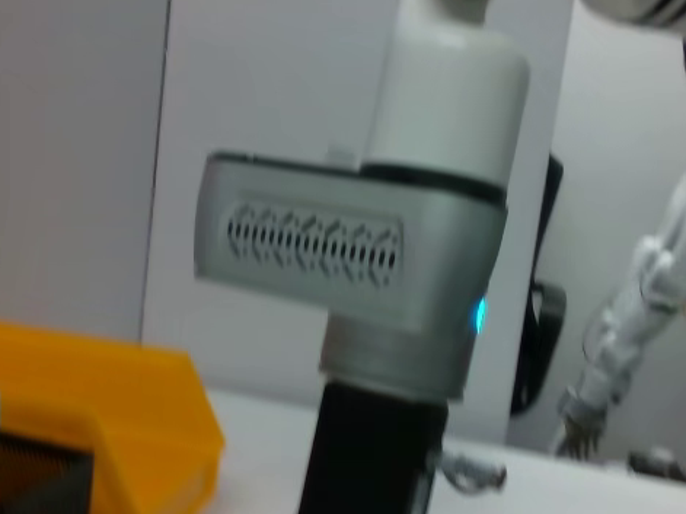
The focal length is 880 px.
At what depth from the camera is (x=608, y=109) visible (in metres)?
2.32

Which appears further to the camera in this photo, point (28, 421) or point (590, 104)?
point (590, 104)

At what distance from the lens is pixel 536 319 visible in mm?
2121

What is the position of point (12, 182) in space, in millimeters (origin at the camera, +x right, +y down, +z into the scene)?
(-261, -59, 698)

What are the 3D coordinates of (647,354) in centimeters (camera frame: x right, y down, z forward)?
(77.9, 25.1, 231.0)

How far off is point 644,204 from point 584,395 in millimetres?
621

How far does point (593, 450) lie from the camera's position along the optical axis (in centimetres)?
214.4

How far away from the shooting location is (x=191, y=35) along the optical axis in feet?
2.93

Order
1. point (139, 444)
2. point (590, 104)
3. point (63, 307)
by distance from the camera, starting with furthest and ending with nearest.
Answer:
1. point (590, 104)
2. point (63, 307)
3. point (139, 444)

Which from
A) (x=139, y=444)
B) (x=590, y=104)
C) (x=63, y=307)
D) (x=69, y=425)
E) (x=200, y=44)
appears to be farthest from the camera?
(x=590, y=104)

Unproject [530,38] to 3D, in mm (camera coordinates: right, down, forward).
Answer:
(176, -205, 845)

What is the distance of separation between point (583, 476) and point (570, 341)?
64.84 inches

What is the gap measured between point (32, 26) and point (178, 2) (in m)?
0.23

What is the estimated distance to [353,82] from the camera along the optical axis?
87.4 centimetres

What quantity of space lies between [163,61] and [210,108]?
6.6cm

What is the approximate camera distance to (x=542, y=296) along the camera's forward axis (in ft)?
7.13

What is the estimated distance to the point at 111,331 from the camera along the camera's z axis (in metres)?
0.89

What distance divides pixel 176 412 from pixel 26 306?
218 millimetres

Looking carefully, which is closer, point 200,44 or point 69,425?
point 69,425

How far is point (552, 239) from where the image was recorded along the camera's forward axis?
2387 millimetres

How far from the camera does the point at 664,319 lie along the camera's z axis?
1.84 metres

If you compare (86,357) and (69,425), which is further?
(86,357)

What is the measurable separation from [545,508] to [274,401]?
32.4 centimetres
